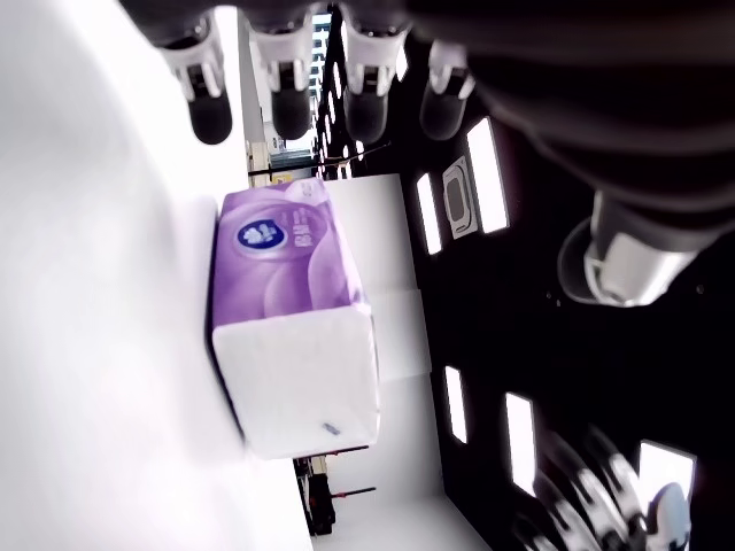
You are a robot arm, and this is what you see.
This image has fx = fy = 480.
Where in the image do you see the pack, and how far from the camera (in millimeters)?
=> 294,333, 191 millimetres
The surface at 237,239 is how far from the camera (millimeters)?
=> 236 millimetres
